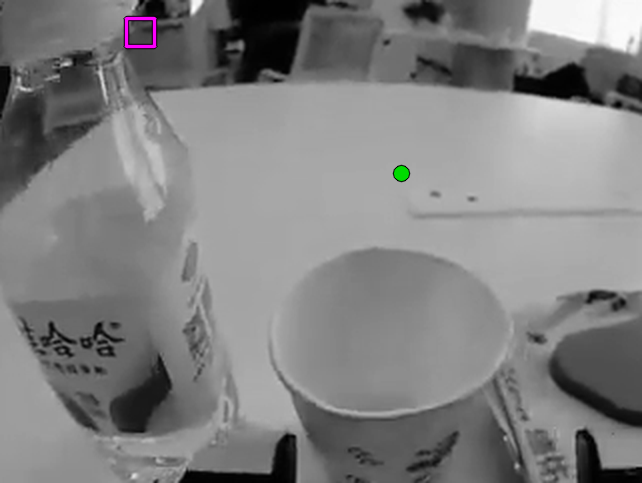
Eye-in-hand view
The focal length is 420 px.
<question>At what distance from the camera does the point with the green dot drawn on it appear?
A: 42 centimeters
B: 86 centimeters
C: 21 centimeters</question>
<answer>A</answer>
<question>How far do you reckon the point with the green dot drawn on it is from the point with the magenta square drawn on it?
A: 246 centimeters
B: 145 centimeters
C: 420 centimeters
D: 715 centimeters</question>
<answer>A</answer>
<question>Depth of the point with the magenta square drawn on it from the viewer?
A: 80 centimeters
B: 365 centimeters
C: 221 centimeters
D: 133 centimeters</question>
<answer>C</answer>
